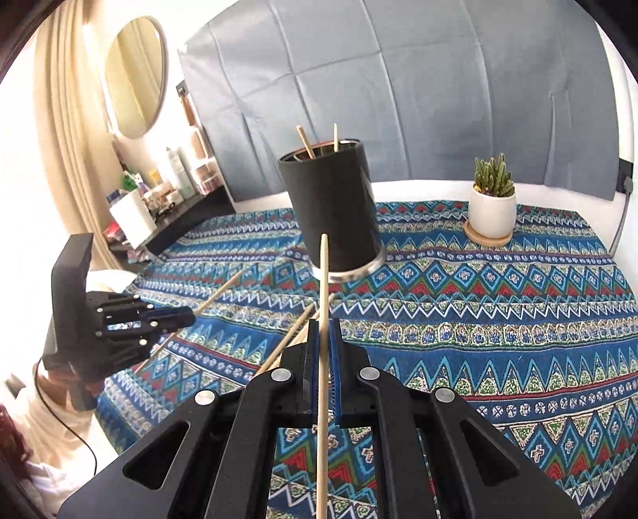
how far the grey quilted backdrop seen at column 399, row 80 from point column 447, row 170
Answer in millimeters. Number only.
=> 222
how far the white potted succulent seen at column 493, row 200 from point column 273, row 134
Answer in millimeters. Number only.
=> 543
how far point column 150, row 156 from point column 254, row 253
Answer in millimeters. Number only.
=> 845
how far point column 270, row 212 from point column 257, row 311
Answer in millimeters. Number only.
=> 325
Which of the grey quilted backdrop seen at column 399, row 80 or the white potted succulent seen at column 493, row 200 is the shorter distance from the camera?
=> white potted succulent
